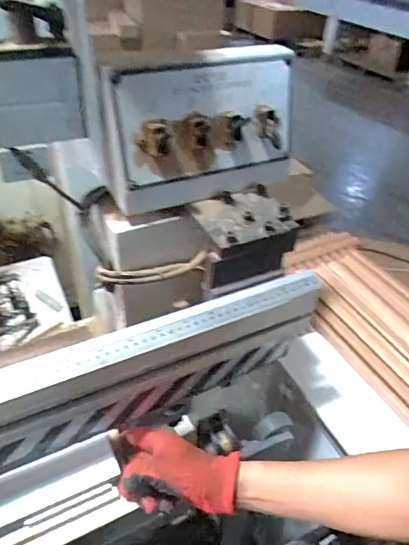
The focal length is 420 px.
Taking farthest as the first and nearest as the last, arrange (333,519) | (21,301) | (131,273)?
(21,301), (131,273), (333,519)

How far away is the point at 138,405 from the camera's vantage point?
0.50 m

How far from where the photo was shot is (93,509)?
19.72 inches

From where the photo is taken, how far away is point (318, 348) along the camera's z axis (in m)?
0.80

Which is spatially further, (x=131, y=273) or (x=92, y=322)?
(x=92, y=322)

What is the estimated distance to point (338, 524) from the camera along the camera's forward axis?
1.403ft

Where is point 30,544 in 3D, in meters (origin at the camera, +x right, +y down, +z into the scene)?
(-0.196, 0.306, 0.476)

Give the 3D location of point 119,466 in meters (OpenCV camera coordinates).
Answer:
(-0.103, 0.236, 0.513)

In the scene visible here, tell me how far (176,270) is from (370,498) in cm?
32.7

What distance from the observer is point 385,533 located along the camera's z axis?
41.6 centimetres

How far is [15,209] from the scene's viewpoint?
1504mm

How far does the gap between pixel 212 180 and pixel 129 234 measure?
0.12m

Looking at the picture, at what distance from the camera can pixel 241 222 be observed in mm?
480

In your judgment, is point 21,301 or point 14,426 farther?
point 21,301

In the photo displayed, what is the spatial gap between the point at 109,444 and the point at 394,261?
207.8cm

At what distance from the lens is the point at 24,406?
15.82 inches

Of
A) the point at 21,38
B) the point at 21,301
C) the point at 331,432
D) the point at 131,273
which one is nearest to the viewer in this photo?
the point at 21,38

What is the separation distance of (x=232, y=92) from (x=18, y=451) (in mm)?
453

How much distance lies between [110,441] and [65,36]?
0.46m

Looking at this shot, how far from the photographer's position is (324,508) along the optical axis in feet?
1.41

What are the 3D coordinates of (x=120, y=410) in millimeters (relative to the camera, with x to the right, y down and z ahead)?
(-96, 158, 484)

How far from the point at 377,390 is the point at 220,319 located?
0.43m

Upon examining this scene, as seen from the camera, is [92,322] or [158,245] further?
[92,322]
